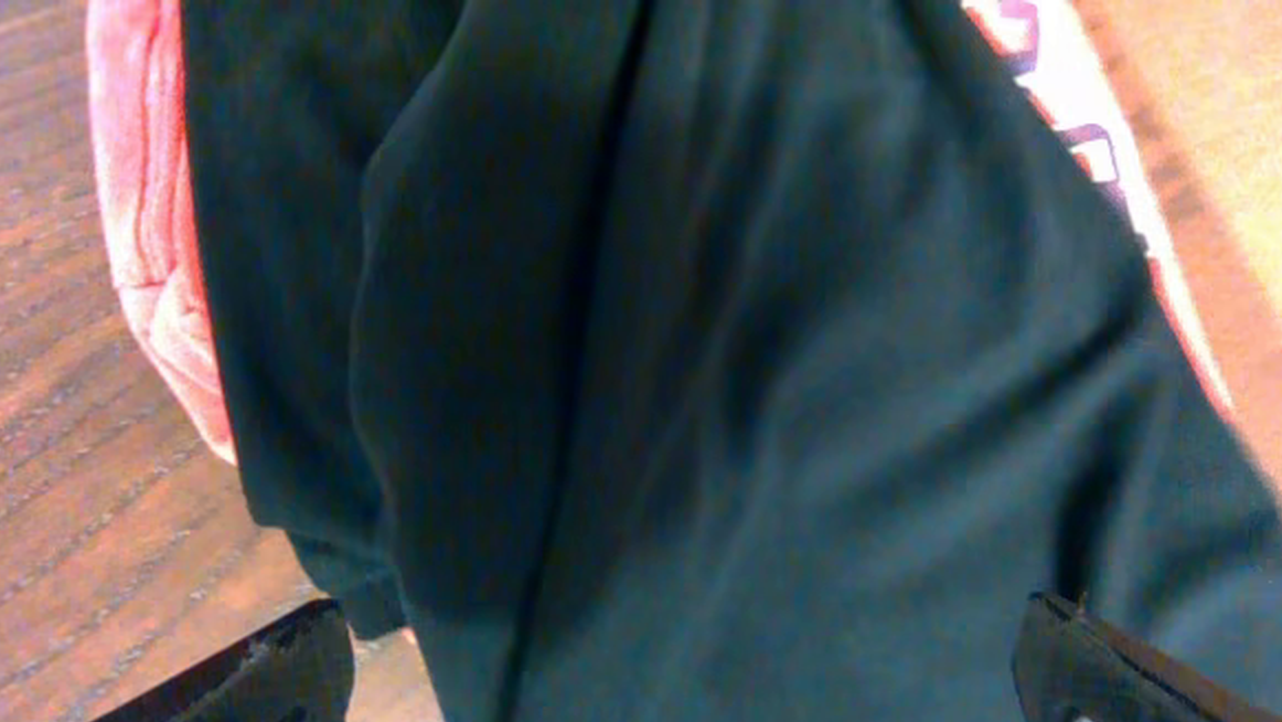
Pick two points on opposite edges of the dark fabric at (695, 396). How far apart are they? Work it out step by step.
True size ~ 26.2 cm
Edges: (228, 396), (1203, 396)
Apparent size = 1203 - 228 = 975 px
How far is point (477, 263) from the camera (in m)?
0.158
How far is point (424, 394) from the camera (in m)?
0.154
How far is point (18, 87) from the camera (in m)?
0.155
